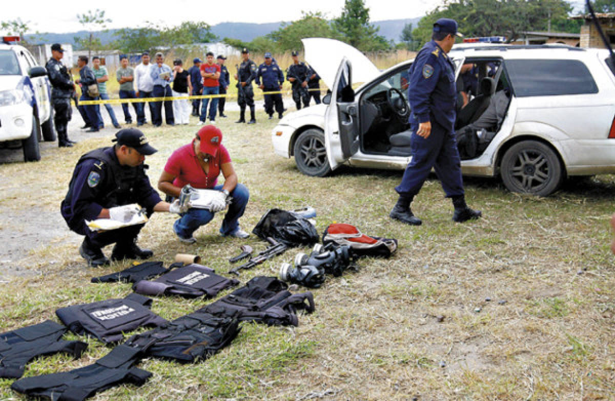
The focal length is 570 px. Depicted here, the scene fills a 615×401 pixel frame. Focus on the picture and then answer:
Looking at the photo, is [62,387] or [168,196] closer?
[62,387]

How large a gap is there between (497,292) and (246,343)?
1.96 m

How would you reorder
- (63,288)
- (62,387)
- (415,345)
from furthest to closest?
(63,288) → (415,345) → (62,387)

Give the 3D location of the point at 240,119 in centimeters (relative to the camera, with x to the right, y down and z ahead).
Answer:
(-185, -224, 1574)

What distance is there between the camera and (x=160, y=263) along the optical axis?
16.0 feet

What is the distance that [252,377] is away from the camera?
10.4ft

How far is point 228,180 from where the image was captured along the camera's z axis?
552 cm

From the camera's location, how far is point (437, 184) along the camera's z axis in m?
7.53

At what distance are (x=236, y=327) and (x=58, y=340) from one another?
1.12 metres

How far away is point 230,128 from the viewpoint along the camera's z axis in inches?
568

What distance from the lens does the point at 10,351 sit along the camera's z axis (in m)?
3.38

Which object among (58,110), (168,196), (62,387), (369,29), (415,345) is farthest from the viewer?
(369,29)

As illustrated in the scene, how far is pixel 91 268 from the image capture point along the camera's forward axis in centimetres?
496

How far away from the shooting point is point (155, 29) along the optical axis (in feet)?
128

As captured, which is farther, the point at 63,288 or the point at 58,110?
the point at 58,110

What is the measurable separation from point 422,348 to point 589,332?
107 cm

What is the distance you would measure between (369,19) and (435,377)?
54756 millimetres

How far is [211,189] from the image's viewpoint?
18.2ft

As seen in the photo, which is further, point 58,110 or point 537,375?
point 58,110

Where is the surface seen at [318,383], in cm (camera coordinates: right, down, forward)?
(6, 100, 311)

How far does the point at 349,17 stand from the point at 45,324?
5403 centimetres

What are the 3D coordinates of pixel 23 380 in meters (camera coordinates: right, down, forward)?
(-1.50, 0.95, 3.01)

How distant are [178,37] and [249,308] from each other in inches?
1519
